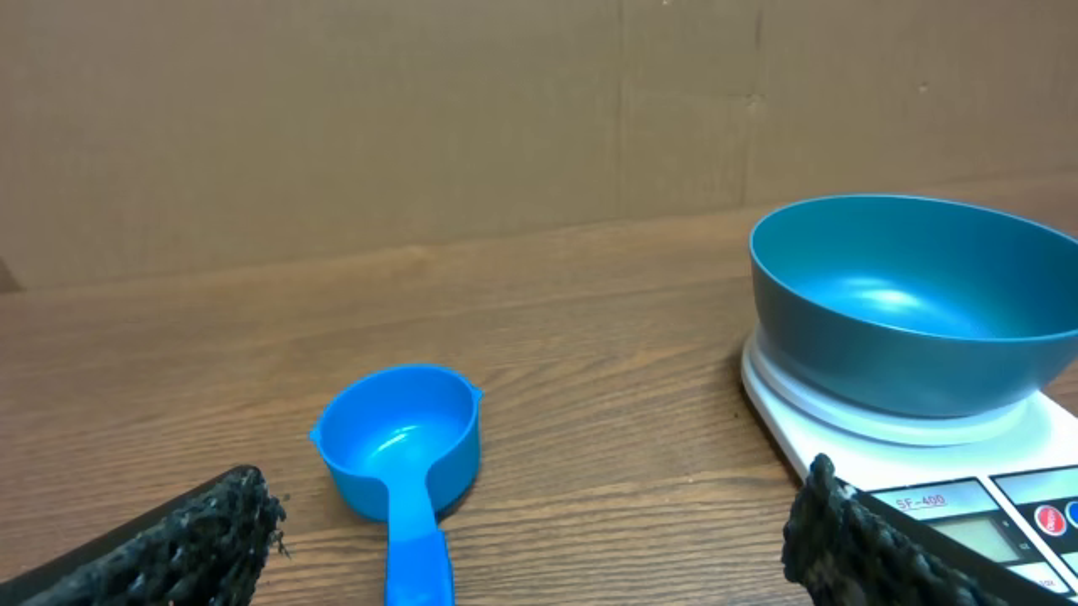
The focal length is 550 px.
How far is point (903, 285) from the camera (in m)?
0.36
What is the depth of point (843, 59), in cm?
56.6
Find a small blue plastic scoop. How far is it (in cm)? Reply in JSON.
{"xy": [394, 435], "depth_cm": 33.1}
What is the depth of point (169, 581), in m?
0.07
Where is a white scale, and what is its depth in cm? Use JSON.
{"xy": [974, 472], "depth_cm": 26.4}
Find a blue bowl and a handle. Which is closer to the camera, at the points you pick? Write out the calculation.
Blue bowl: pixel (915, 288), depth ~ 35.3 cm
Handle: pixel (421, 569), depth ~ 21.3 cm
Depths: 21.3 < 35.3
Answer: handle
